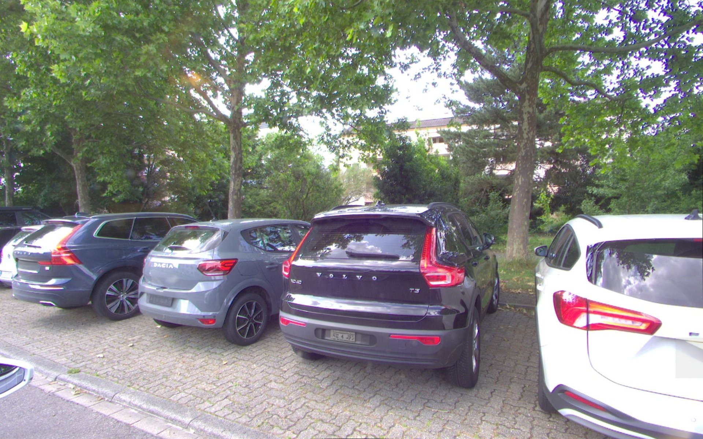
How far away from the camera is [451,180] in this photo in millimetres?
15770

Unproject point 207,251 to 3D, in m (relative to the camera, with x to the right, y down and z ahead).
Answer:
(-1.71, 0.28, 4.25)

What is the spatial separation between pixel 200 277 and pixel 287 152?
5450mm

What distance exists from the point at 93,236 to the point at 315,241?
13.8 feet

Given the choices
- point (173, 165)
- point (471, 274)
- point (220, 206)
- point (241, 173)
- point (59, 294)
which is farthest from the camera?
point (220, 206)

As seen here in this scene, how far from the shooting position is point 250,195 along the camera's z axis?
3475 centimetres

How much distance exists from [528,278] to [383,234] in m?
5.81

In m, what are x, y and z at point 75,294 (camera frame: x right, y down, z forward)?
(-3.99, 0.95, 5.19)

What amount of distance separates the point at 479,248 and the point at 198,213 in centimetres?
3466

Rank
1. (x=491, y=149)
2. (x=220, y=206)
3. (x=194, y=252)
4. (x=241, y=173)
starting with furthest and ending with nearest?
(x=220, y=206)
(x=491, y=149)
(x=241, y=173)
(x=194, y=252)

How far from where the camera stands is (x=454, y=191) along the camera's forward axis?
50.8ft

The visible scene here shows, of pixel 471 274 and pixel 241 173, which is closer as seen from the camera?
pixel 471 274

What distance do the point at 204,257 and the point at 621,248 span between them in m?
3.88

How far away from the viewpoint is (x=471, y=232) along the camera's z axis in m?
4.13

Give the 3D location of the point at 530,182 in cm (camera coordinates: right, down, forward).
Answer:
(419, -100, 845)

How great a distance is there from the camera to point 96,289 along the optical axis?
17.7 ft

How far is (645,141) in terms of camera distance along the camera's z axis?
11530mm

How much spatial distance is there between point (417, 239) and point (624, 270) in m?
1.38

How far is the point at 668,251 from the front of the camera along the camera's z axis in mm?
2022

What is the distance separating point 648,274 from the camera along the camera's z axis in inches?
77.1

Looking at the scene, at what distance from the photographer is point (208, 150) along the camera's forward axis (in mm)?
20988

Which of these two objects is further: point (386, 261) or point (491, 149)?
point (491, 149)
